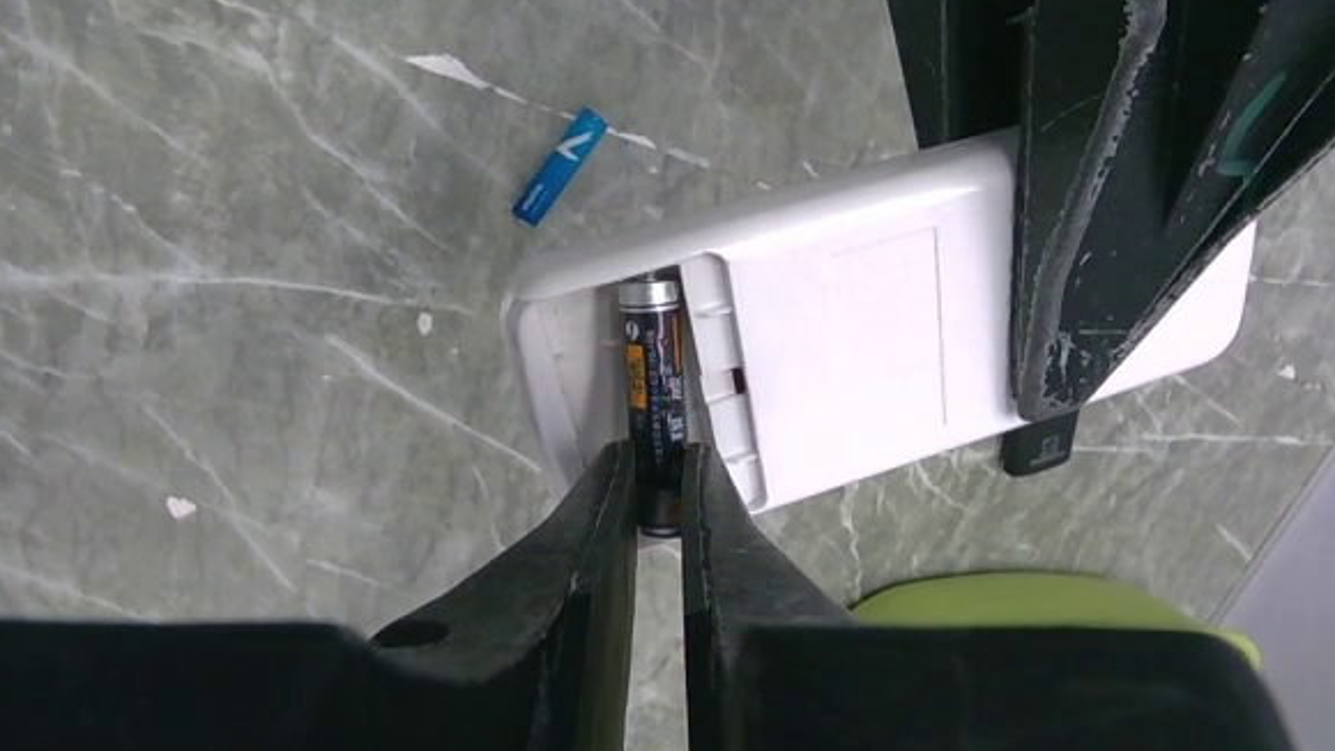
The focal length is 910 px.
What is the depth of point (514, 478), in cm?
36.0
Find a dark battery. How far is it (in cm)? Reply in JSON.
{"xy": [645, 298], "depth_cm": 13.6}
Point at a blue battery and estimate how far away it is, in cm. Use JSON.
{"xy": [585, 132], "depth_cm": 29.9}
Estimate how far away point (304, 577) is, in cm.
34.5
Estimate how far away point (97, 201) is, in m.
0.26
